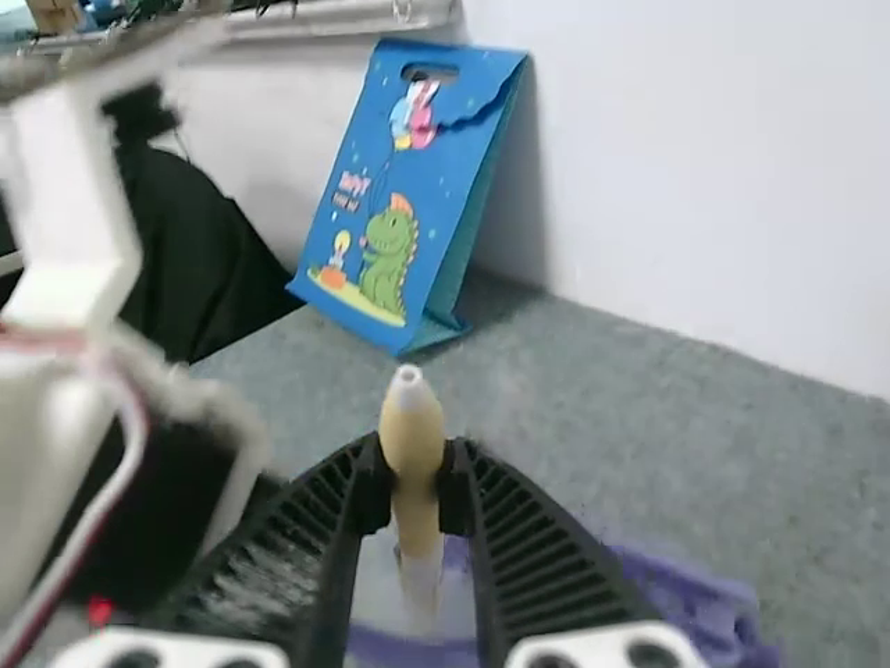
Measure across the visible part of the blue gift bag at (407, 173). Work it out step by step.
True size ~ 29.1 cm
Edges: (369, 340), (437, 45)
Apparent size = sqrt((437 - 369)**2 + (340 - 45)**2) = 303 px
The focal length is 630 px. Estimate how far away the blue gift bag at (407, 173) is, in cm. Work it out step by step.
Distance = focal length * true size / apparent size = 630 * 29.1 / 303 = 60.5 cm
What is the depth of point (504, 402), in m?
0.481
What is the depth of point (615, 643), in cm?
7.3
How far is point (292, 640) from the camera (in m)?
0.075
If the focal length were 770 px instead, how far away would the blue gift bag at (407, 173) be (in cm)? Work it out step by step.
Distance = focal length * true size / apparent size = 770 * 29.1 / 303 = 74.0 cm
